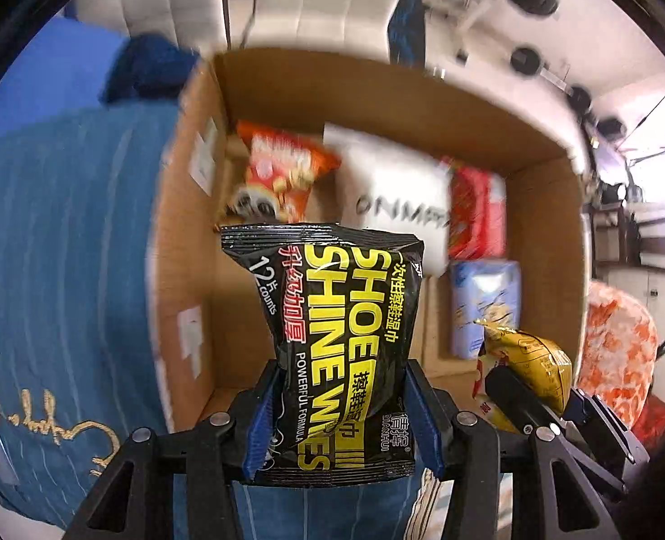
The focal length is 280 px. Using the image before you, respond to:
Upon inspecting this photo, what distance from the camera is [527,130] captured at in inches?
6.93

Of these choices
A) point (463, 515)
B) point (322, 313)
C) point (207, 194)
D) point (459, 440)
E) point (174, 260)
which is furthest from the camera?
point (207, 194)

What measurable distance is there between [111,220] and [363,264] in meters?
0.273

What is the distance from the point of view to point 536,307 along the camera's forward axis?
22.7 cm

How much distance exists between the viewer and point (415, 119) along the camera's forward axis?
20.1 cm

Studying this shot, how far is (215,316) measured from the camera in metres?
0.213

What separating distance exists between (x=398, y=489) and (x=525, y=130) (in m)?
0.399

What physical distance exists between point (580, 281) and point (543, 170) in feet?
0.397

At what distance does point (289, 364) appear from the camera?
0.094 metres

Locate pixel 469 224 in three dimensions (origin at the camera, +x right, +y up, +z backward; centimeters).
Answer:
(12.5, 4.4, -23.3)

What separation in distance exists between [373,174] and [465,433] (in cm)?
18.1

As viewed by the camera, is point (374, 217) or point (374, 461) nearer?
point (374, 461)

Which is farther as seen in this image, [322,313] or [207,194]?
[207,194]

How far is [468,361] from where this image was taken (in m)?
0.252

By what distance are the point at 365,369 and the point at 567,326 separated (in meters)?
0.225

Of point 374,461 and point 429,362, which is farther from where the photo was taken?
point 429,362

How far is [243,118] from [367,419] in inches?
9.12

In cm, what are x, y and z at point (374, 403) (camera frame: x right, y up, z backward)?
(1.7, -5.5, -10.5)

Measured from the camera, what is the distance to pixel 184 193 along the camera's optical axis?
0.137m

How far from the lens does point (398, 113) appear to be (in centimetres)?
19.5

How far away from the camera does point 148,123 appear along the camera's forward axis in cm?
22.9

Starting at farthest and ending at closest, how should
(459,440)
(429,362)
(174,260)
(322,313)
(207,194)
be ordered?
1. (429,362)
2. (207,194)
3. (174,260)
4. (322,313)
5. (459,440)

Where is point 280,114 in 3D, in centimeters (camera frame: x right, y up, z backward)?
(-4.3, 12.7, -20.1)
